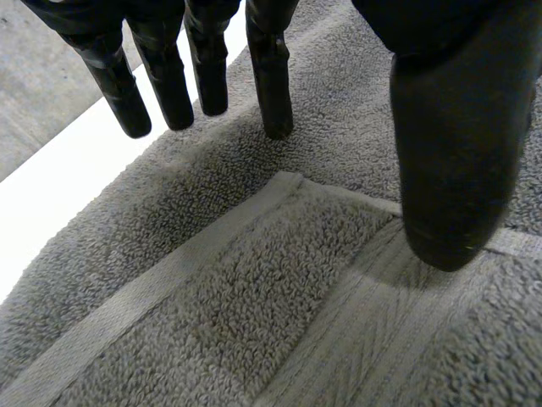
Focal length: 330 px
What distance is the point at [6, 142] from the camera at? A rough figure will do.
approximately 19 in
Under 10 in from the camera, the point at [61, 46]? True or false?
false
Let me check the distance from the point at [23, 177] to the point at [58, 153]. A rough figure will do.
approximately 2 in
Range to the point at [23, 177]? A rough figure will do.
approximately 18 in
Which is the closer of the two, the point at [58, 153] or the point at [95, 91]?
the point at [58, 153]
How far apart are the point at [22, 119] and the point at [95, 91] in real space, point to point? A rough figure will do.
approximately 5 in
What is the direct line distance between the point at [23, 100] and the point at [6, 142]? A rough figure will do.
approximately 3 in
